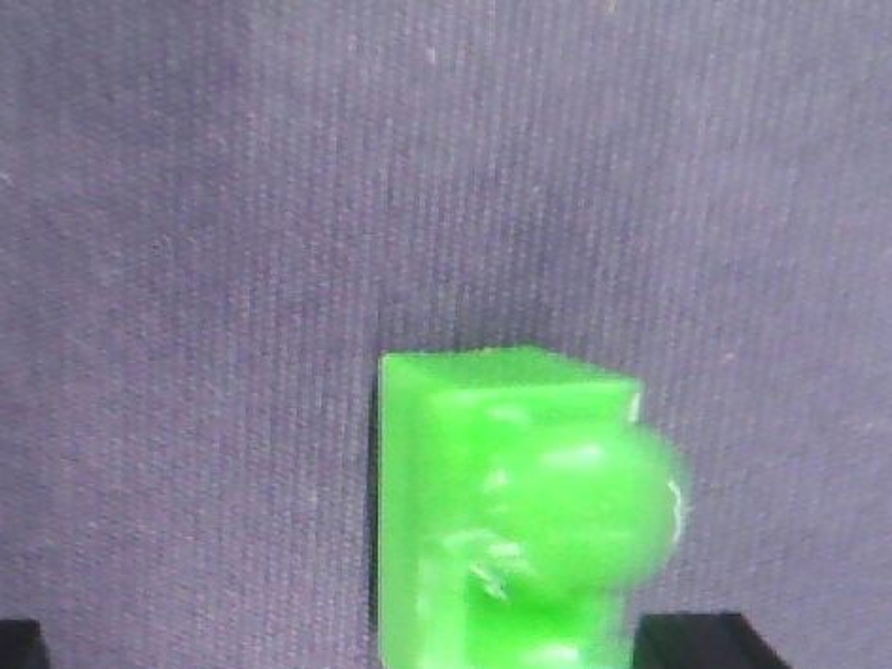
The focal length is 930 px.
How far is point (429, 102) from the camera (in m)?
0.176
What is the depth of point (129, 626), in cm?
19.9
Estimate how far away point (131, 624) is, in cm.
19.9
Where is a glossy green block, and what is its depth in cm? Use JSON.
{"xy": [530, 501], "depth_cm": 13.7}
